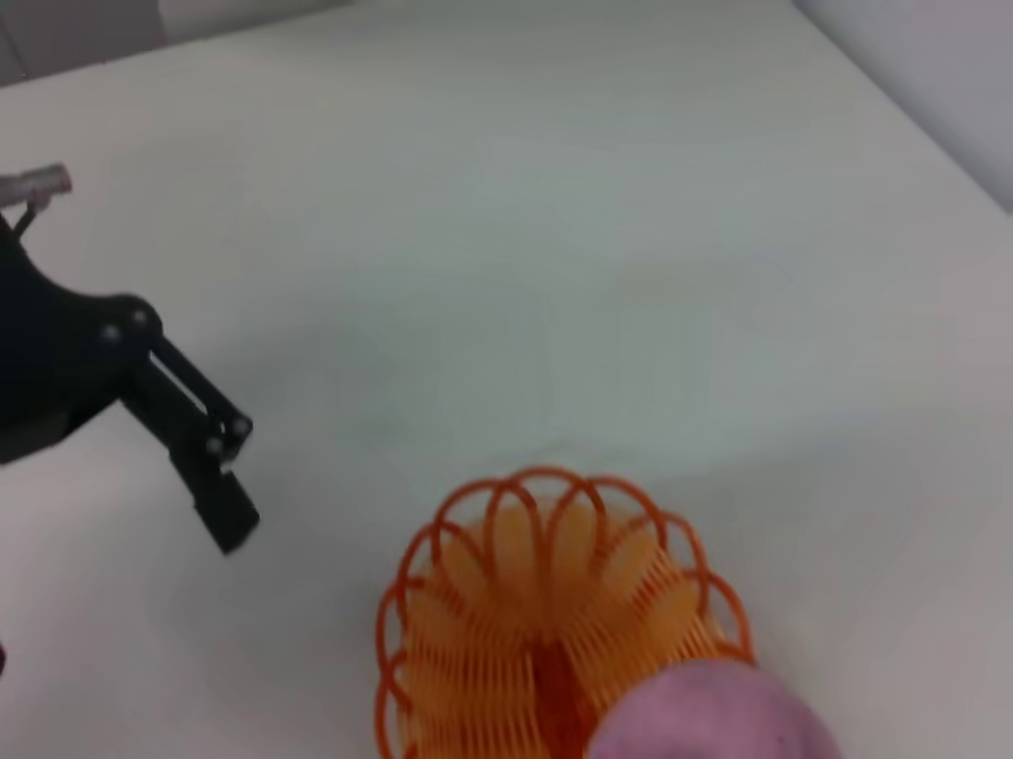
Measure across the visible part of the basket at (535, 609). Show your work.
Actual size ≈ 13.2 cm
Edges: (379, 612), (744, 612)
Size in pixels = 744 - 379 = 365 px
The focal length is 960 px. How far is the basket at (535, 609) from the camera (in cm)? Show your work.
Distance = focal length · actual size / size in pixels = 960 · 13.2 / 365 = 34.7 cm
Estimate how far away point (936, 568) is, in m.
0.378
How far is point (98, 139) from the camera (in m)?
0.585
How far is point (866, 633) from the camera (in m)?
0.362
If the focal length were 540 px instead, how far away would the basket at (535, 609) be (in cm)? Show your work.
Distance = focal length · actual size / size in pixels = 540 · 13.2 / 365 = 19.5 cm
